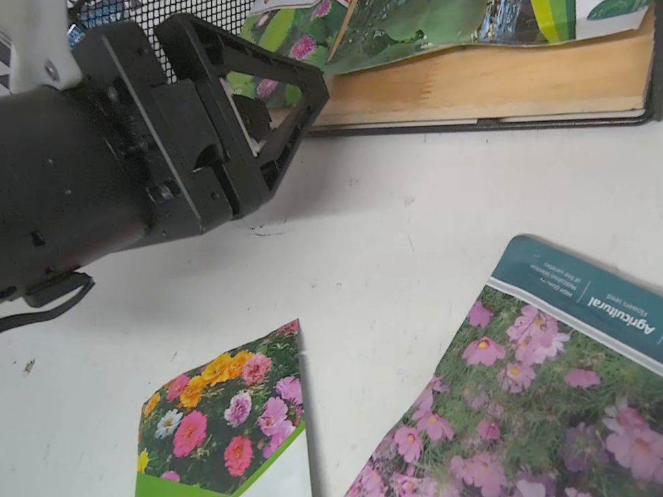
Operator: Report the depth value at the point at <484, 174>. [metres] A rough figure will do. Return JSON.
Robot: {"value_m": 0.20}
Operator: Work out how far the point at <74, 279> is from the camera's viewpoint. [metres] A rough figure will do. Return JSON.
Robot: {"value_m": 0.18}
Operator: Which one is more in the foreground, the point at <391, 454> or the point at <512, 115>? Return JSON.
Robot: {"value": "point at <391, 454>"}
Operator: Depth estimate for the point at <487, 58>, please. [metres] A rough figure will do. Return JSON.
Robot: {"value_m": 0.22}
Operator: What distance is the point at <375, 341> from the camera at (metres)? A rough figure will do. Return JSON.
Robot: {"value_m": 0.19}
